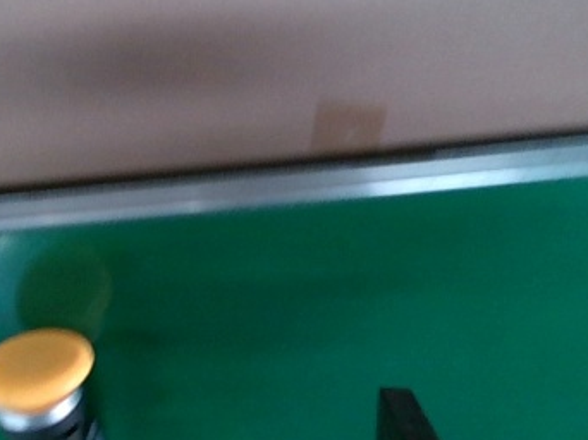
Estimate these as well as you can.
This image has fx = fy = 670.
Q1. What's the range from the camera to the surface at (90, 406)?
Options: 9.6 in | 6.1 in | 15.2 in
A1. 9.6 in

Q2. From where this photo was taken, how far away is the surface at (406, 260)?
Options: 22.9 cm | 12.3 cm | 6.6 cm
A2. 22.9 cm

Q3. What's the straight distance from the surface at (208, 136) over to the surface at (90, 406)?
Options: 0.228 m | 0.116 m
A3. 0.116 m

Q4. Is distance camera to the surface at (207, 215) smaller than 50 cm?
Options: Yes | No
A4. Yes

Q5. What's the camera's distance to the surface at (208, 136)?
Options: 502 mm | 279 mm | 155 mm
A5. 279 mm

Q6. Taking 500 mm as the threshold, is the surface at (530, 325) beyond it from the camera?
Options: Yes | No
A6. No

